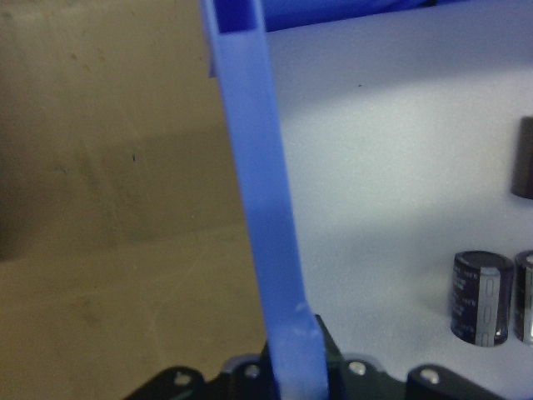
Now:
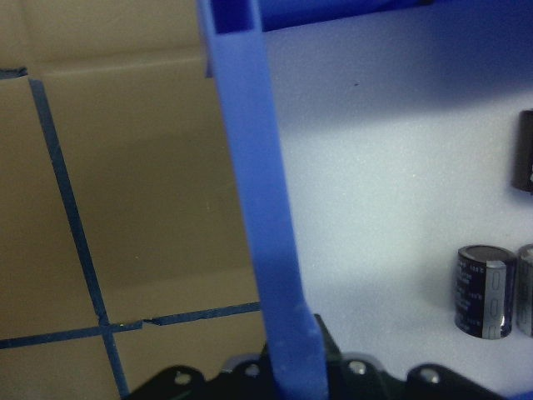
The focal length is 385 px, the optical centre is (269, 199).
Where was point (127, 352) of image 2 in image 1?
out of view
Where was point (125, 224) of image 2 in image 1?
out of view
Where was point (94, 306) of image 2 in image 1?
out of view
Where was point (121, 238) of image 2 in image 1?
out of view
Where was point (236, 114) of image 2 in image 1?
moved
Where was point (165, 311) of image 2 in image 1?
out of view
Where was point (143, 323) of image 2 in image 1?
out of view
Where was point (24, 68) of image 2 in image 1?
out of view
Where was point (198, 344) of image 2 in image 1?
out of view
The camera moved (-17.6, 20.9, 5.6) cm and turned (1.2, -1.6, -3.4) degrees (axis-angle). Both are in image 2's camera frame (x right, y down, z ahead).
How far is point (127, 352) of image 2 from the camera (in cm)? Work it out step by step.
In image 1: out of view, so can't triangulate
Depth by eye ≈ 37.5 cm
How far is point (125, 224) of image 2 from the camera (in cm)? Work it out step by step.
In image 1: out of view, so can't triangulate
Depth by eye ≈ 33.8 cm
